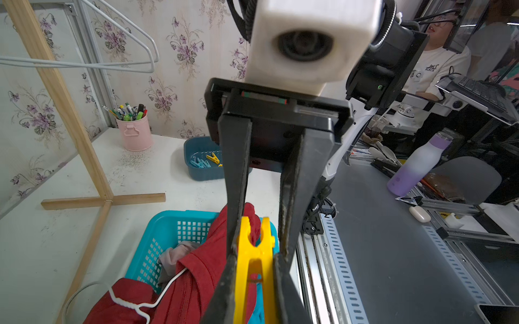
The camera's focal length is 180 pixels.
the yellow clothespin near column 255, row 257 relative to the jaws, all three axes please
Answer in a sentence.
For the jaws to reach the yellow clothespin near column 255, row 257, they need to travel 0.001 m to the left, 0.008 m up and 0.003 m back.
